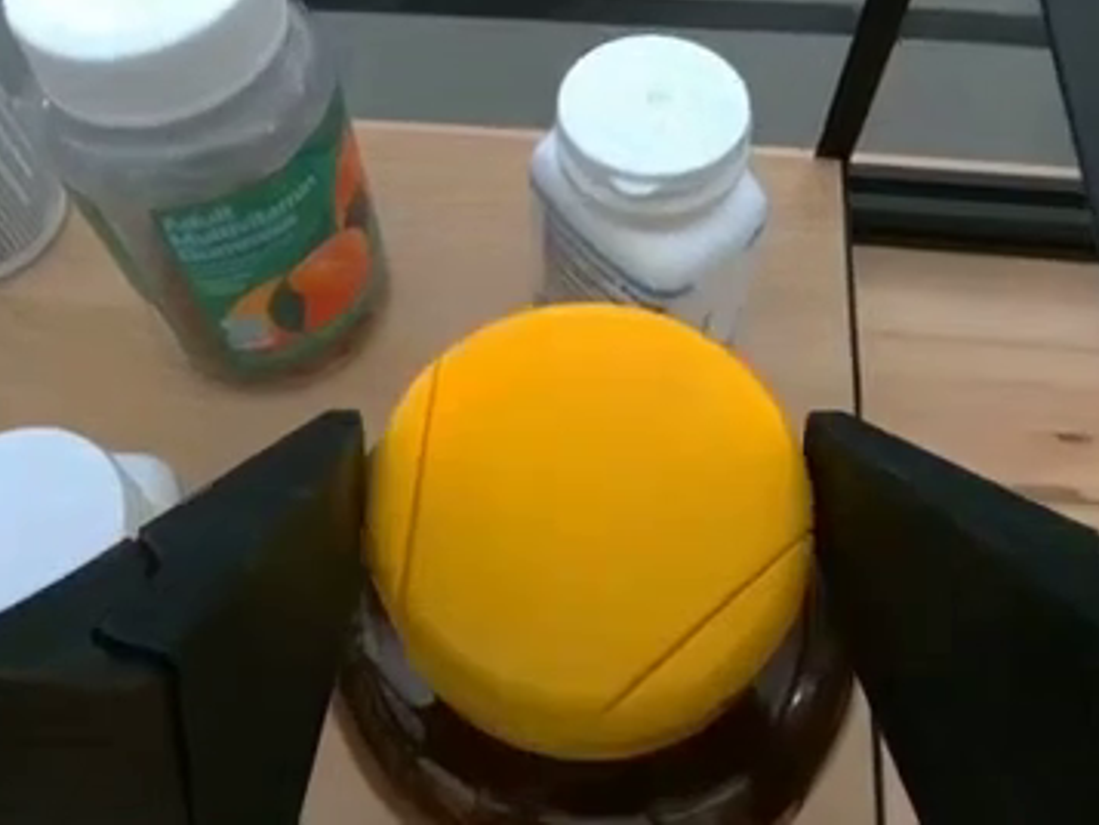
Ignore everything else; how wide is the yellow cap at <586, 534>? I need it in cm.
approximately 4.3 centimetres
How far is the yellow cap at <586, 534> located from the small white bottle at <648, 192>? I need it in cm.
approximately 11.1 centimetres
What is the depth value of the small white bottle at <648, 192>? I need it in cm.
approximately 19.5 centimetres
